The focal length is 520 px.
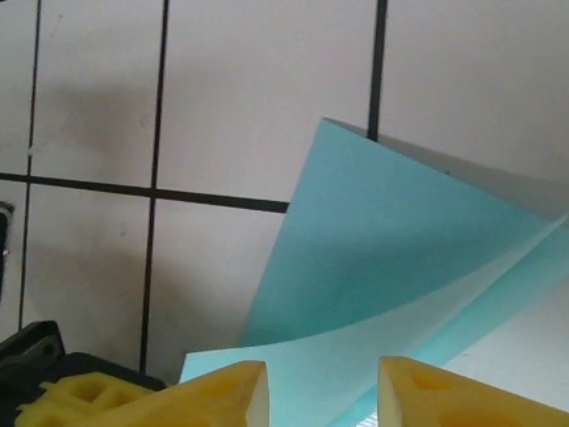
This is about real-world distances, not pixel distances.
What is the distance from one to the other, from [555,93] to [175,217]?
14.4 cm

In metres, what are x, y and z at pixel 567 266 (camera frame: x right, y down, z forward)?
(0.071, 0.013, 0.127)

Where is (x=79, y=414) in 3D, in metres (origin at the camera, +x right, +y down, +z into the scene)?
(-0.062, 0.061, 0.163)

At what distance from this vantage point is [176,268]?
8.29 inches

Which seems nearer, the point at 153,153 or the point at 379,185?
the point at 379,185

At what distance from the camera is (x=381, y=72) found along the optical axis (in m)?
0.156

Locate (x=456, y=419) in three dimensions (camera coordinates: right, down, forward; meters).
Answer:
(0.023, 0.028, 0.070)

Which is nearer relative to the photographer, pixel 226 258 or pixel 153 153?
pixel 226 258

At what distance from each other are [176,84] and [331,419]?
0.138 meters

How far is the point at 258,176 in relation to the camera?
185 millimetres

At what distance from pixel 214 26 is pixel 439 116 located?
0.321 ft

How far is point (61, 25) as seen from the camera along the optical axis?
260 millimetres

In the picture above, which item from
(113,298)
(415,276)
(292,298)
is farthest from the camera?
(113,298)

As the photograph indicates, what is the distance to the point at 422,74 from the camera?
148 mm

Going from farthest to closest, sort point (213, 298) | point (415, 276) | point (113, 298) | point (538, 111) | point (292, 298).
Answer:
point (113, 298)
point (213, 298)
point (292, 298)
point (415, 276)
point (538, 111)

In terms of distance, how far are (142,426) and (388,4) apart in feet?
0.439

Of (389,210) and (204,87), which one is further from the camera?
(204,87)

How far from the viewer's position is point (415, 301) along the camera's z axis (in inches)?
5.91

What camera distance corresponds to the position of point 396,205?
154mm

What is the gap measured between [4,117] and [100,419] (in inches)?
10.58

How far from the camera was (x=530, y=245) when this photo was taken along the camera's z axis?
13.0 centimetres

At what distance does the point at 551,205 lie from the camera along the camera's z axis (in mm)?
129

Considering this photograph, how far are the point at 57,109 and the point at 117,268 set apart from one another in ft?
0.297
